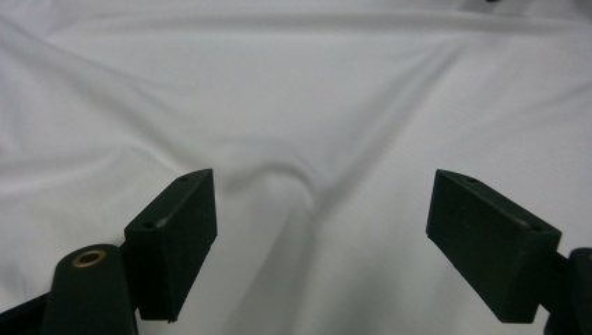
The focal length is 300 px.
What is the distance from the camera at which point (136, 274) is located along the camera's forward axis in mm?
63

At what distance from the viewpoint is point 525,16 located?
0.223 m

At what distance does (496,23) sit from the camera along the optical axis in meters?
0.225

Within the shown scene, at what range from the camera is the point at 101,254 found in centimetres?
6.0

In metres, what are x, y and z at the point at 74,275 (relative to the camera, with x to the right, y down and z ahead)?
(-0.039, 0.019, 0.053)

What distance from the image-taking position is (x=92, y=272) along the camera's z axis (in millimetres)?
54

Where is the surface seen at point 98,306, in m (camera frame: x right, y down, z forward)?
(-0.031, 0.022, 0.047)

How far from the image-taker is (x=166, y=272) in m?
0.064

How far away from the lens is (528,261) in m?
0.067

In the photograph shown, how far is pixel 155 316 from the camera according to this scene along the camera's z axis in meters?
0.066

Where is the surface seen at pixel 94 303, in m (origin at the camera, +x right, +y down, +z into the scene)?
(-0.032, 0.022, 0.047)

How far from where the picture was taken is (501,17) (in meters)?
0.224
